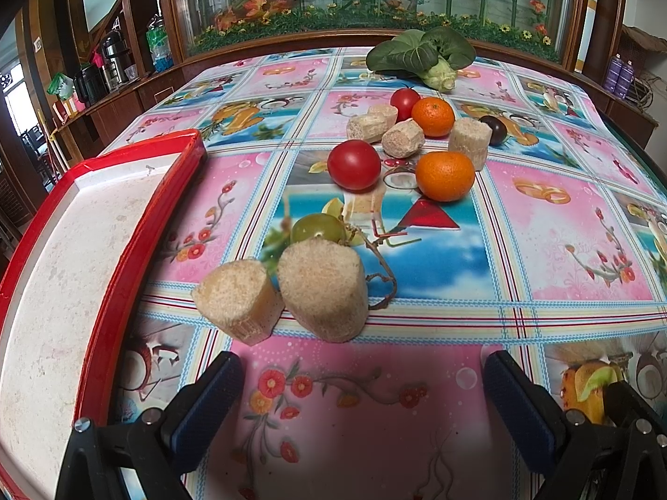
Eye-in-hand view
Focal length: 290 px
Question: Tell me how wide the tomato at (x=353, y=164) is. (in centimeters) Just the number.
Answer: 3.1

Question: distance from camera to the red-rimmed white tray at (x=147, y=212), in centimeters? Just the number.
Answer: 12.6

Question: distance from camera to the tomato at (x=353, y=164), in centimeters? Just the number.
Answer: 15.5

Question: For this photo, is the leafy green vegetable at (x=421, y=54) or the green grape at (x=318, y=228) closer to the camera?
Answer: green grape

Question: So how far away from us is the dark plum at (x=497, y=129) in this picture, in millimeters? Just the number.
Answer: 198

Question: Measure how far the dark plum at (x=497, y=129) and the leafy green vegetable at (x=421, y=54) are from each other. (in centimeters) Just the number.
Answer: 16.9

